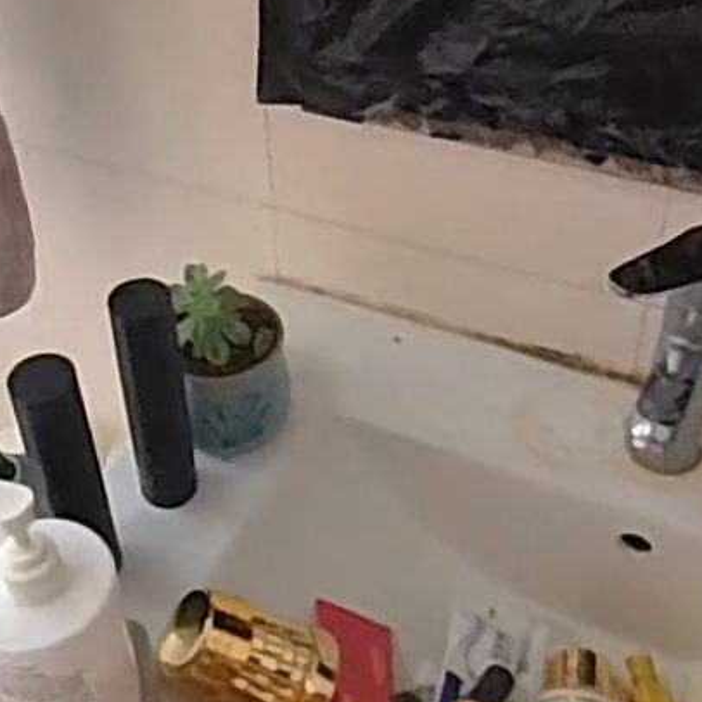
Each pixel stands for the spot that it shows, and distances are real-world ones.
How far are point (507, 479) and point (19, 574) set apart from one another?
399 mm

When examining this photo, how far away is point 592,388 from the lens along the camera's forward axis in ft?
2.796

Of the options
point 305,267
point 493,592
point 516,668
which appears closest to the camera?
point 516,668

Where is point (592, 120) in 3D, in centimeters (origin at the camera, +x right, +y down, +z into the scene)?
(15.0, -14.6, 71.4)

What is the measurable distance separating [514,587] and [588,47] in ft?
1.274

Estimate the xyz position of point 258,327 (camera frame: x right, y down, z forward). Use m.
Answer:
(-0.064, -0.016, 0.767)

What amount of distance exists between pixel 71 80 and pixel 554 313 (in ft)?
1.562

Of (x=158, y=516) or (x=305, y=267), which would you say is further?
(x=305, y=267)

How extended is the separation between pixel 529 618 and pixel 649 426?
0.192m

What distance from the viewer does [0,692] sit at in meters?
0.550

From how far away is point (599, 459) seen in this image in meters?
0.810

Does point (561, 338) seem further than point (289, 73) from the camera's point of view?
Yes

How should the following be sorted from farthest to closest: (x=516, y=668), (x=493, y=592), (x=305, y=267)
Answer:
(x=305, y=267) > (x=493, y=592) > (x=516, y=668)

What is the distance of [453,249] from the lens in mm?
859

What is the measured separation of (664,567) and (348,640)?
8.69 inches

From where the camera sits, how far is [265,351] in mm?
764

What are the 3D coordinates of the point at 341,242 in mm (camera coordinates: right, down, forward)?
(-9, -87, 896)

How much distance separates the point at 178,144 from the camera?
88.4 cm

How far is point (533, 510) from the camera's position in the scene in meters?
0.820

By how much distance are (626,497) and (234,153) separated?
0.387 metres

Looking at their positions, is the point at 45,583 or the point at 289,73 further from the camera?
the point at 289,73

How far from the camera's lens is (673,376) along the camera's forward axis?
27.96 inches

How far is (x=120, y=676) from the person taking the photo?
585 mm
